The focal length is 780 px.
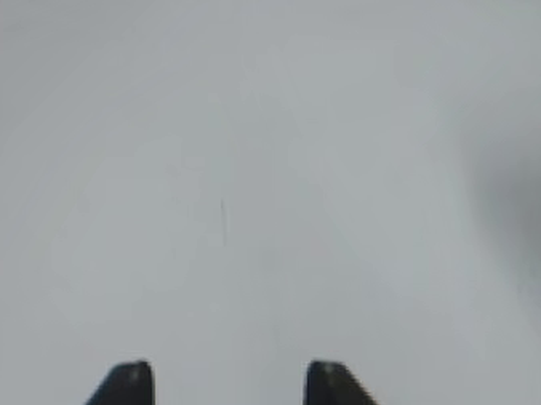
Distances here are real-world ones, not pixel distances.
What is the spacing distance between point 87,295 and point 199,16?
279 millimetres

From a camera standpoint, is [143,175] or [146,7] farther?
[146,7]

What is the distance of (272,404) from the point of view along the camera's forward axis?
1.275ft

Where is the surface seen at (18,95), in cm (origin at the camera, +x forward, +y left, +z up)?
(55.3, 18.0, 7.7)

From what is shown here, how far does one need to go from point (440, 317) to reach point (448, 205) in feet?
0.28

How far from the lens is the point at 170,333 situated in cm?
41.5

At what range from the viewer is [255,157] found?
509 millimetres

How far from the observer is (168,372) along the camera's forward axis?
39.9 cm

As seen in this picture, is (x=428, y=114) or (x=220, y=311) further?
(x=428, y=114)

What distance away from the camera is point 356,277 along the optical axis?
0.44 meters

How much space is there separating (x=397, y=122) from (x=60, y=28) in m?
0.27

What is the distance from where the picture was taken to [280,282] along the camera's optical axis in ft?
1.44

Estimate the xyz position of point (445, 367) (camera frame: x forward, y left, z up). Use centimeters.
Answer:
(40.7, -8.8, -8.3)

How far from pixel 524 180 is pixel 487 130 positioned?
47 mm

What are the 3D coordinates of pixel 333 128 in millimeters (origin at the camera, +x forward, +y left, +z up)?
(530, -42, 49)

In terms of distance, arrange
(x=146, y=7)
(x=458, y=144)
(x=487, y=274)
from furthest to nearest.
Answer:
(x=146, y=7) → (x=458, y=144) → (x=487, y=274)

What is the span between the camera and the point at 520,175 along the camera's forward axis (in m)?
0.50

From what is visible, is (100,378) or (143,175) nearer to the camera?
(100,378)

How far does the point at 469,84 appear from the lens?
565 mm

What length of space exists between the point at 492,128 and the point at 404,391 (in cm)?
21.2

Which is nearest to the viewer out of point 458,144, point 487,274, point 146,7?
point 487,274

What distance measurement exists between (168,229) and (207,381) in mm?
106

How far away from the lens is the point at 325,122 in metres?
0.54
